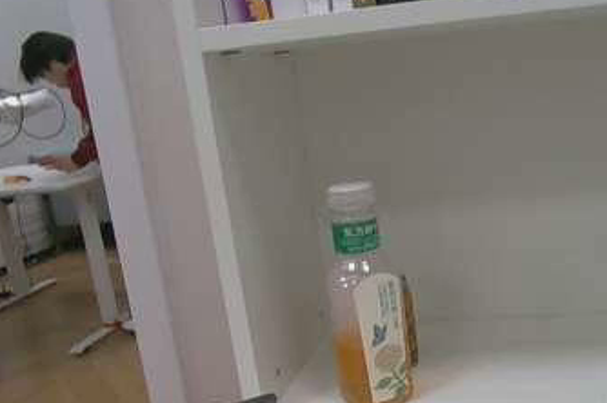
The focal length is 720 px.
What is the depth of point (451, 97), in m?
0.781
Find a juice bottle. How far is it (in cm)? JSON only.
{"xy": [366, 305], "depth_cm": 61.5}
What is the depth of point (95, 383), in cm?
273.9
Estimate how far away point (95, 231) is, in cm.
319.9
